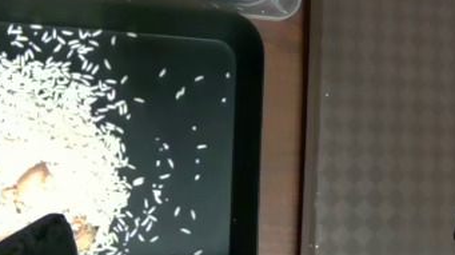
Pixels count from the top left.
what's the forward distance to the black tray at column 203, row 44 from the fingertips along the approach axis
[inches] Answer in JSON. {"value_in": 8.5}
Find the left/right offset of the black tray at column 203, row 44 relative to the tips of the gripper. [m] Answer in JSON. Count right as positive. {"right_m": -0.041}
